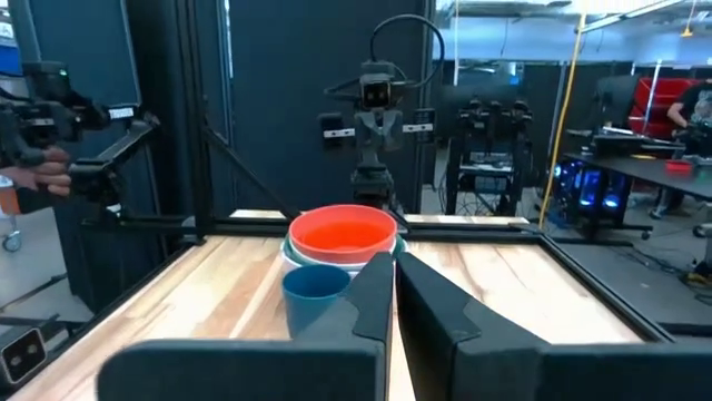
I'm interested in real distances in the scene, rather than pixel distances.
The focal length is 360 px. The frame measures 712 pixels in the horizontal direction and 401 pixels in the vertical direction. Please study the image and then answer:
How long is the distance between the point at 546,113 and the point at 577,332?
12.352ft

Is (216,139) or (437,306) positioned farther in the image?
(216,139)

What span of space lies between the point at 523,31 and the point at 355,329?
15.098ft

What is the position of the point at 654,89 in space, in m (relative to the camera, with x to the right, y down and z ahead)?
(3.092, -1.183, 3.717)

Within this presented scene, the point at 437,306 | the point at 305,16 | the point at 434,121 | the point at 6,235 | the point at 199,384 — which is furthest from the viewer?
the point at 6,235

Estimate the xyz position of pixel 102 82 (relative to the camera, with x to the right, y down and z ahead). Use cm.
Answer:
(-107.5, -50.7, 150.5)

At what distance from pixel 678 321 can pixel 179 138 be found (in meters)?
3.043

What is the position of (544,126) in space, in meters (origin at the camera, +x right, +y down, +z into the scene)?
(1.931, -0.794, 3.706)

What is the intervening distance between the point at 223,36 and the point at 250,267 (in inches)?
48.62

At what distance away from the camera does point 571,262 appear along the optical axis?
0.659 meters

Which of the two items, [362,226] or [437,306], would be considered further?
[362,226]

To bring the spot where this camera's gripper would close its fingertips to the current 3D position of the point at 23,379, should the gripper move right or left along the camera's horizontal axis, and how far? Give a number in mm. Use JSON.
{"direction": "left", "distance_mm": 362}

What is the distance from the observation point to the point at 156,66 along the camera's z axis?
148.7 centimetres

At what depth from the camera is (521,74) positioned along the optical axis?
12.021ft

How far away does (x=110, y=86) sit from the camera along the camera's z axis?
4.912ft

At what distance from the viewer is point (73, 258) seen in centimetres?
213.6

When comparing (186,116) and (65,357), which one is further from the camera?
(186,116)

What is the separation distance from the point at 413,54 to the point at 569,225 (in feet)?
10.659

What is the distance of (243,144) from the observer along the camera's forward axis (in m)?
1.601

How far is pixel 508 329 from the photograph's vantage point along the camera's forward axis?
0.062 meters

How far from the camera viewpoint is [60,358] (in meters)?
0.419

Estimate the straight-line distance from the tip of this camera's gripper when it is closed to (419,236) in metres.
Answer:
0.684

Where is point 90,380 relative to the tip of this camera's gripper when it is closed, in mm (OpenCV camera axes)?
(-300, 173, 277)

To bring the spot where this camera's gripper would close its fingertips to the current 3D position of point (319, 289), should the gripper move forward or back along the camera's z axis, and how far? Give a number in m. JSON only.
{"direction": "forward", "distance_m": 0.318}

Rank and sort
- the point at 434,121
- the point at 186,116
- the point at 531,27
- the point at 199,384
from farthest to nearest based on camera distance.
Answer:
the point at 531,27, the point at 186,116, the point at 434,121, the point at 199,384

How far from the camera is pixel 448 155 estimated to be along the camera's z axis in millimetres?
2833

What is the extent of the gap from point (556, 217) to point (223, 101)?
3602 millimetres
